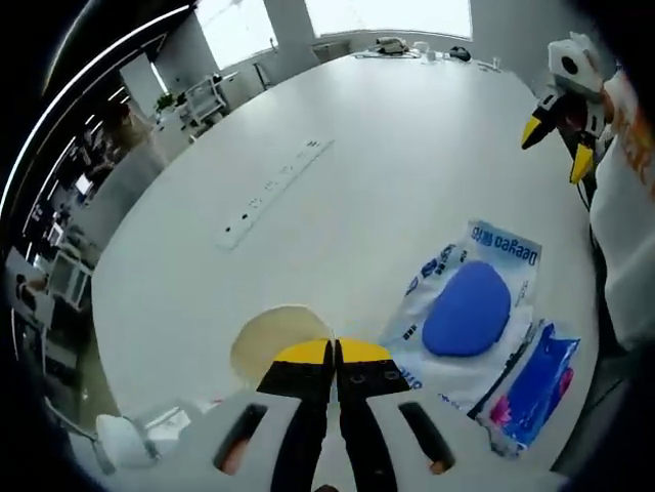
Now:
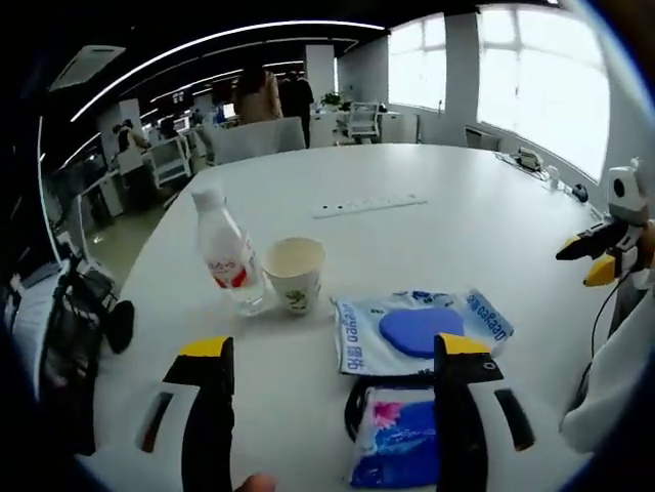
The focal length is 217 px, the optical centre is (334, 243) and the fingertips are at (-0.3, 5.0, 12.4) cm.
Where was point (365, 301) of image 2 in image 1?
[390, 330]
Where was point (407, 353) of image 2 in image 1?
[479, 351]
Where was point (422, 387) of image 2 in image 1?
[511, 365]
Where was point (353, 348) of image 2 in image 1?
[437, 398]
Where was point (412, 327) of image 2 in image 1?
[460, 315]
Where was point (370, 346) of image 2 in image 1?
[442, 380]
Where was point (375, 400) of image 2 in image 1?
[486, 414]
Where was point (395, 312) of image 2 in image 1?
[427, 314]
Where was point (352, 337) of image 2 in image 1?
[416, 385]
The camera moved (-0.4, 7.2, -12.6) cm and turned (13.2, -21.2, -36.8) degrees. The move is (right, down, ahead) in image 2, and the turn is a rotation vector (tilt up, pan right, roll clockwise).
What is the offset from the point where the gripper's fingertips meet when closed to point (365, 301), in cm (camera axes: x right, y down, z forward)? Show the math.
In image 1: (390, 330)
Lens distortion: small
Without the rotation = (390, 330) rotated by (-13.2, 21.2, 36.8) degrees = (392, 461)
Parallax in y = 461 - 301 = 160 px
Pixels from centre = 461 - 243 = 218 px
Depth = (focal length * move down - pixels from centre * move ahead) / parallax = (217 * 7.2 - 218 * (-12.6)) / 160 = (1562.4 - (-2746.8)) / 160 = 4309.2 / 160 = 26.9 cm
Right of the camera ~ 4.1 cm
Down from the camera ~ 7.4 cm
From the fingertips = (right, down, depth) - fingertips = (4.1, 7.4, 26.9) - (-0.3, 5.0, 12.4) = (4.4, 2.4, 14.5) cm
Between the fingers? no
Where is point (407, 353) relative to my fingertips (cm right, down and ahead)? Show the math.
In image 1: (479, 351)
Lens distortion: too large to triangulate
Estimated depth ~ 19.1 cm
Right of the camera ~ 7.5 cm
Down from the camera ~ 11.1 cm
From the fingertips = (right, down, depth) - fingertips = (7.5, 11.1, 19.1) - (-0.3, 5.0, 12.4) = (7.8, 6.1, 6.7) cm
Between the fingers? no
